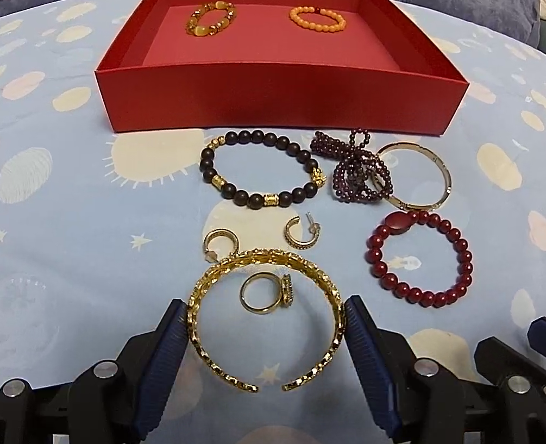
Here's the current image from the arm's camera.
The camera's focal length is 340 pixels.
Q: Tell me how far into the scene the point at [236, 231] sits, measured from the camera. Report lengths in cm. Answer in JSON.
A: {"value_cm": 16.9}
Q: What depth would a depth sensor at the camera report for the point at [28, 346], in cm? Answer in JSON.
A: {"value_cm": 12.1}
Q: Please verify whether the lens is less than 46 cm from the point at [35, 72]. Answer in JSON.
A: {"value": true}
